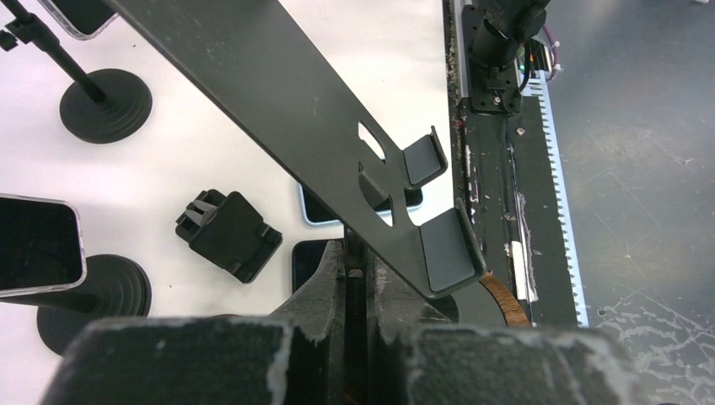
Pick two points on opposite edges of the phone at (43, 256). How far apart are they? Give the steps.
Physical size ≈ 7.4 cm
Endpoints: (43, 199), (43, 292)
Apparent size = 292 − 199 = 93 px
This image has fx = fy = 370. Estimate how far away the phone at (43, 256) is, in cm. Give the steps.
Depth = focal length × physical size / apparent size = 370 × 7.4 / 93 = 29.4 cm
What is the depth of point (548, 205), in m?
0.463
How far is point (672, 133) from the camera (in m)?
0.510
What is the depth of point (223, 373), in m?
0.031
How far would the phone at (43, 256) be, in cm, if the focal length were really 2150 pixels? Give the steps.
Depth = focal length × physical size / apparent size = 2150 × 7.4 / 93 = 171.1 cm
